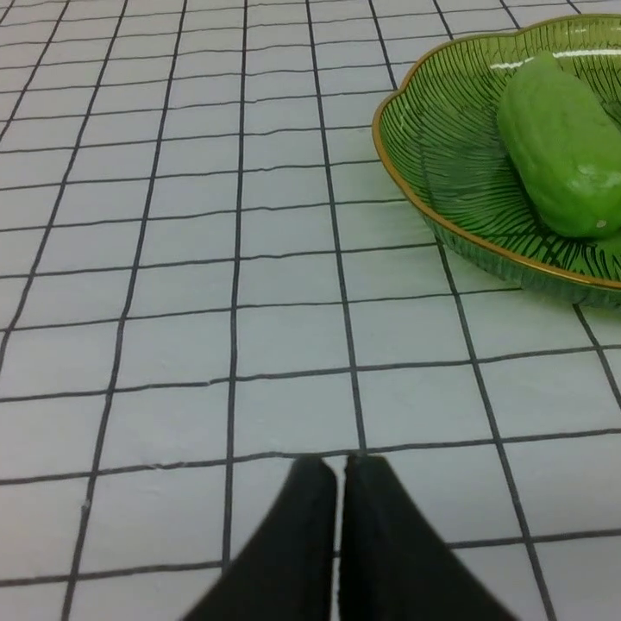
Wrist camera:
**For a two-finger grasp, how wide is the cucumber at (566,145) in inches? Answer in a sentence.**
To grasp the cucumber at (566,145), the gripper must open about 1.8 inches.

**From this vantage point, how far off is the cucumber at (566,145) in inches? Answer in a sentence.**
The distance from the camera to the cucumber at (566,145) is 13.4 inches.

